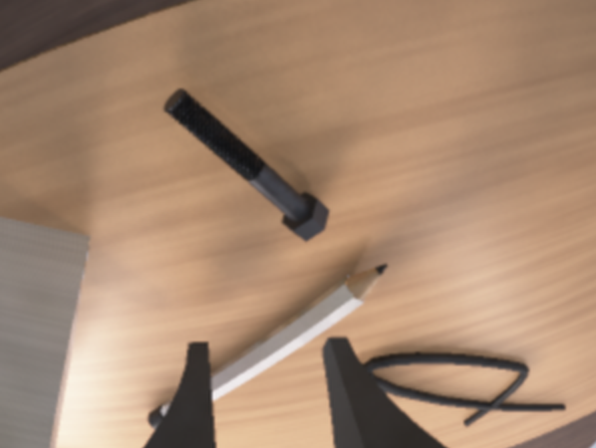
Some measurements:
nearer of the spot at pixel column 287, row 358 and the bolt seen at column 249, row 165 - The bolt seen at column 249, row 165.
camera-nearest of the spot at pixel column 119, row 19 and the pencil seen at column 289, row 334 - The spot at pixel column 119, row 19.
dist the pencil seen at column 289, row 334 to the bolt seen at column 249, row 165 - 5.5 centimeters.
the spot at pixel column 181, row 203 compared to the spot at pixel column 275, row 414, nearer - The spot at pixel column 181, row 203.
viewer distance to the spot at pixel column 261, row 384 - 14.9 centimeters.
